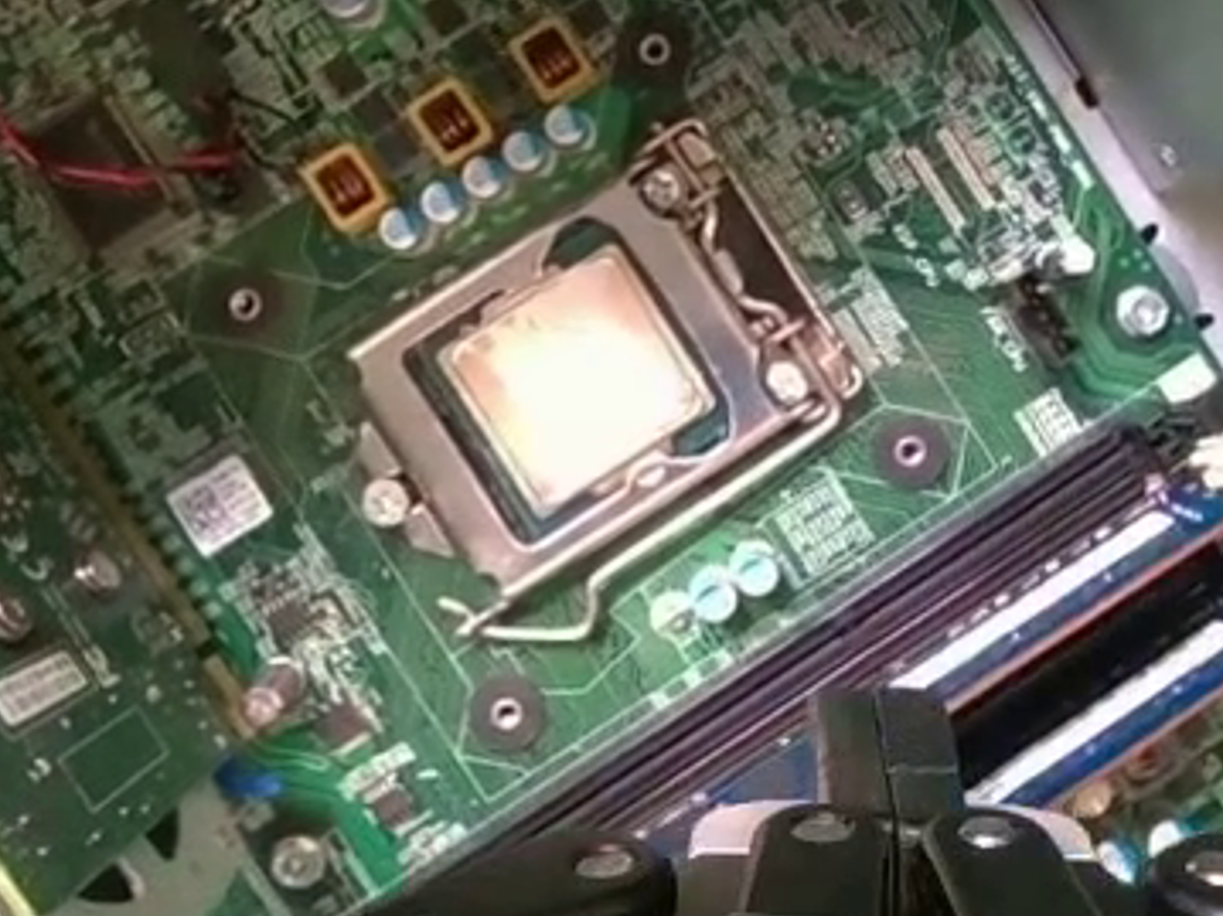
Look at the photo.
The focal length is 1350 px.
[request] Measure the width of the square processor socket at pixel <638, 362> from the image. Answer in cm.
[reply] 6.8 cm
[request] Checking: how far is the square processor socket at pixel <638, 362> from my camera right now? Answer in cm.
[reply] 20.7 cm
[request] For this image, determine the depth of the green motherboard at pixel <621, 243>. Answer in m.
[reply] 0.207 m
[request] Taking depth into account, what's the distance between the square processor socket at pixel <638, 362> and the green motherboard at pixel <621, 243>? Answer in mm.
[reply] 19 mm
